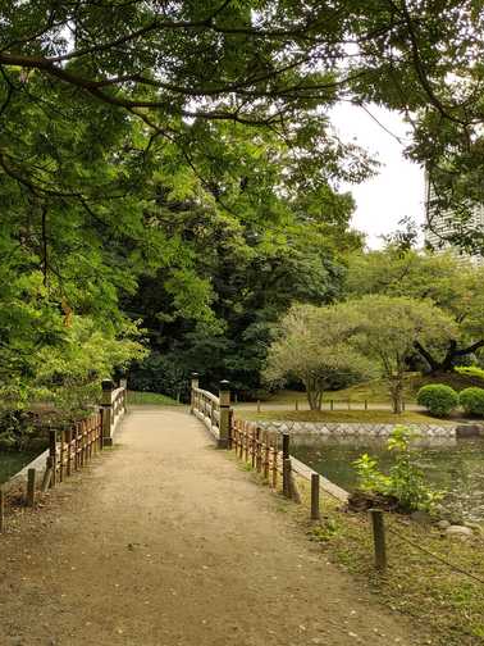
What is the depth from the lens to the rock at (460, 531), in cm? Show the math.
Edges: (444, 530), (473, 532)
Real span across the view ≈ 35.7 cm
Span in the image = √((473 - 444)² + (532 - 530)²) = 29 px
Focal length ≈ 590 px
Distance = focal length × real span / span in the image = 590 × 35.7 / 29 = 726.3 cm
